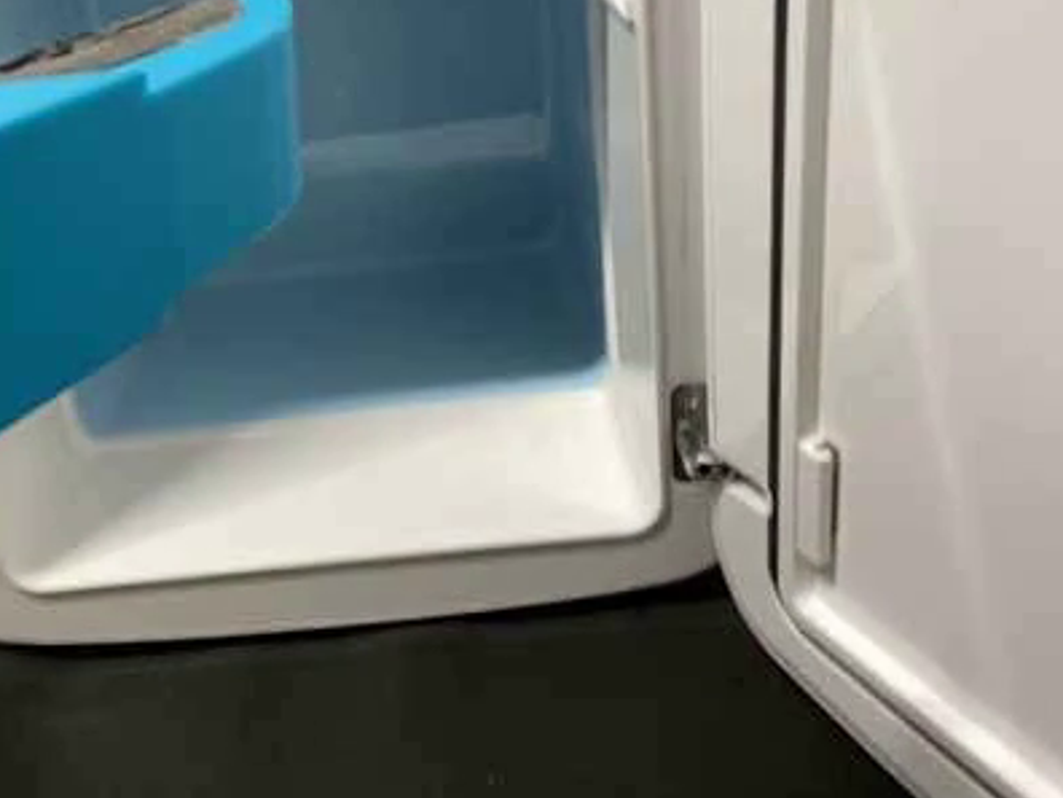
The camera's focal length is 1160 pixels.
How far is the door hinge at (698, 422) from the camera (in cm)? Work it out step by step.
True size ~ 2.9 cm
Edge pixels: (696, 382), (703, 481)
Size in pixels = sqrt((703 - 696)**2 + (481 - 382)**2) = 99 px
Distance = focal length * true size / size in pixels = 1160 * 2.9 / 99 = 34.0 cm
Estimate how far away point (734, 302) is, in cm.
31.6
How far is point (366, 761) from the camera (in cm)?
33.9
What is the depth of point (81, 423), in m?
0.442
